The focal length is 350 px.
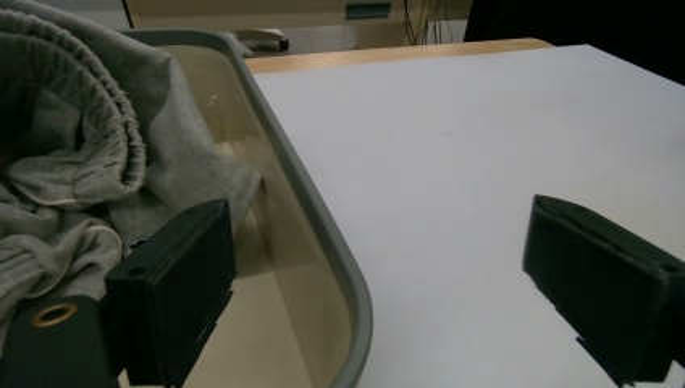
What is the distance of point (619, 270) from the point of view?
65mm

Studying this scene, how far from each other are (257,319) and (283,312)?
1.4 cm

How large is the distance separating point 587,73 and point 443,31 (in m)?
1.378

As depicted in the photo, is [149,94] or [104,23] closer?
[149,94]

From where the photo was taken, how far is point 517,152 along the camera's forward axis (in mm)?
331

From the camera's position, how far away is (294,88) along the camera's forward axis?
38.9cm

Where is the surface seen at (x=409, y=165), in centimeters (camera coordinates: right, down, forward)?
(5.7, -2.5, 30.2)

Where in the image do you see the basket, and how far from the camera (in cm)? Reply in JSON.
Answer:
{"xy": [323, 219], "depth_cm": 12.2}

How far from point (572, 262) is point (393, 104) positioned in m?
0.326

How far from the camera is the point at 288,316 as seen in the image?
189 millimetres

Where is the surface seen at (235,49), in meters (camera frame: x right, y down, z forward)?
(-0.071, -0.096, 0.230)

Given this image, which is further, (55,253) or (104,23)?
(104,23)

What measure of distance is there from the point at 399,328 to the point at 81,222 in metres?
0.176

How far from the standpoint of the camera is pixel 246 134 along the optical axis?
0.228 metres

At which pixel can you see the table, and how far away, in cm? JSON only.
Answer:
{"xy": [451, 146], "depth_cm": 33.1}

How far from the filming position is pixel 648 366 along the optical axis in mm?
64

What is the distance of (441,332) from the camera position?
19.2cm

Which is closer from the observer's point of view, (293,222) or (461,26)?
(293,222)

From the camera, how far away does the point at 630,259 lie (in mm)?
64

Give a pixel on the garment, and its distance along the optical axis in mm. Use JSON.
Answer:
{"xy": [89, 146], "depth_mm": 180}
